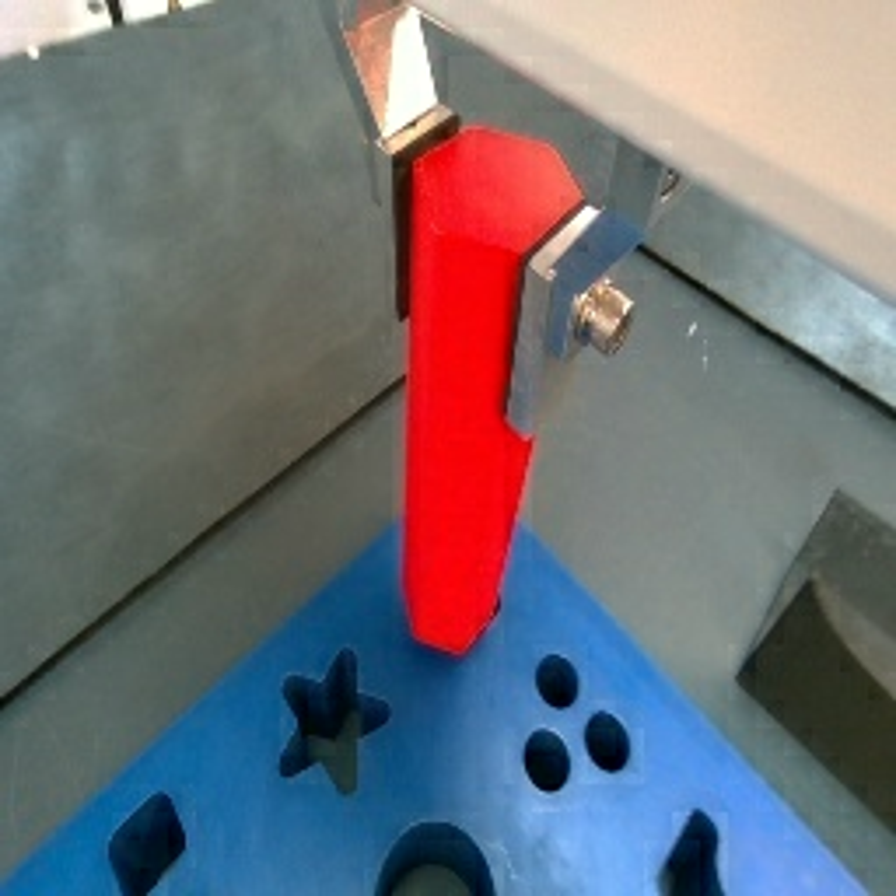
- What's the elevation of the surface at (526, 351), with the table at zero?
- About 190mm
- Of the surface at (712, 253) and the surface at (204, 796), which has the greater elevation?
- The surface at (204, 796)
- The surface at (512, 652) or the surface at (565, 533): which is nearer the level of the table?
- The surface at (565, 533)
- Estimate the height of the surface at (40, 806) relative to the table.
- About 0mm
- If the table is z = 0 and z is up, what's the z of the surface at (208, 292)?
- About 77mm
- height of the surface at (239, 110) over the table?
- About 127mm
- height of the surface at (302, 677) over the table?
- About 48mm
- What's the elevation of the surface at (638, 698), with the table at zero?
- About 49mm
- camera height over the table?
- About 268mm
